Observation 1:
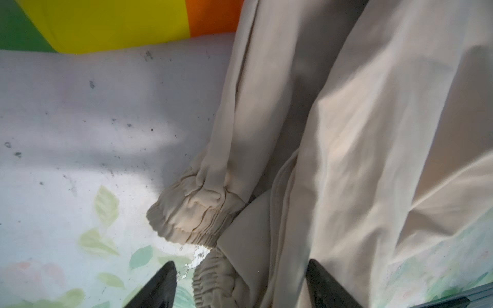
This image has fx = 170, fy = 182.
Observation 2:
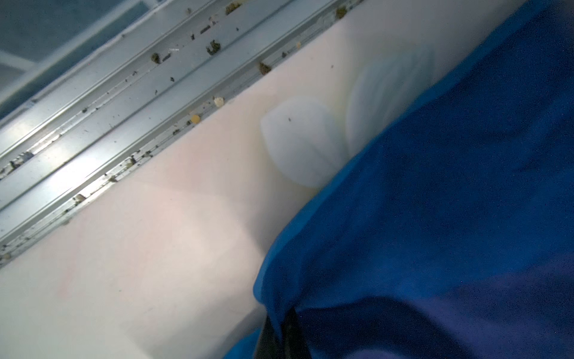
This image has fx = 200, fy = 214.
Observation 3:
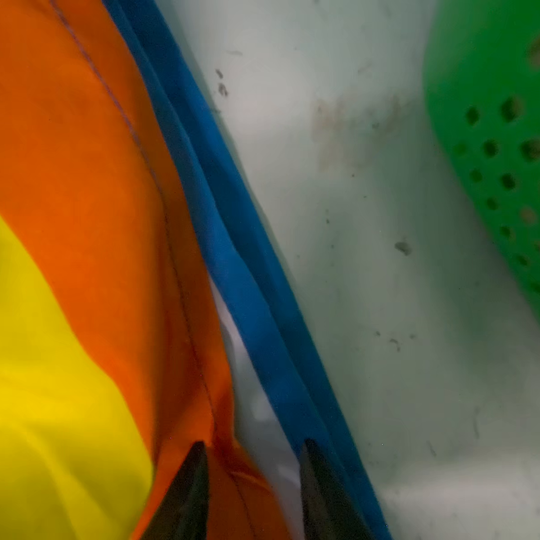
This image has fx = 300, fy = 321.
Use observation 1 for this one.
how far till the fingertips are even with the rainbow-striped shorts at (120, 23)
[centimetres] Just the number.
4.3
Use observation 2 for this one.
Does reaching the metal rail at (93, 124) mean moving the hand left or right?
left
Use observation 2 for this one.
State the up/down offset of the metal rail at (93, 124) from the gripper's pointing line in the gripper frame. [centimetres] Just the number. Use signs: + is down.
-7.5
